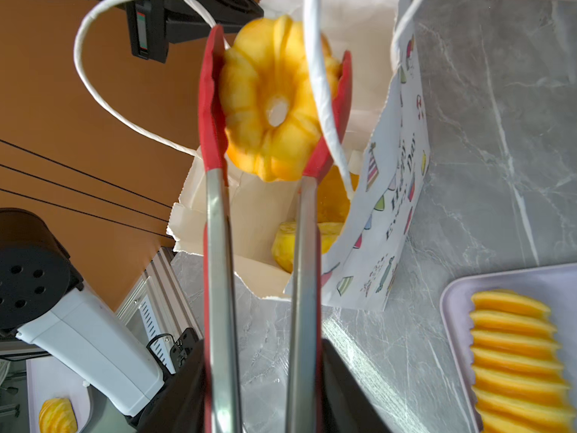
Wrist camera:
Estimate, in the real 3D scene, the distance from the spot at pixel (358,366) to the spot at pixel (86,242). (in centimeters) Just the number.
54.7
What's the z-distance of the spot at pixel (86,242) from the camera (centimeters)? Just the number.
49.6
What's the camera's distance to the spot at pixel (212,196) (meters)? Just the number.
0.086
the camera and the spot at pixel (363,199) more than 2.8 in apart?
yes
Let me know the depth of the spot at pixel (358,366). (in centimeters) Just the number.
35.0
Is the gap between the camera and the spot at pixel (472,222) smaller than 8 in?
no
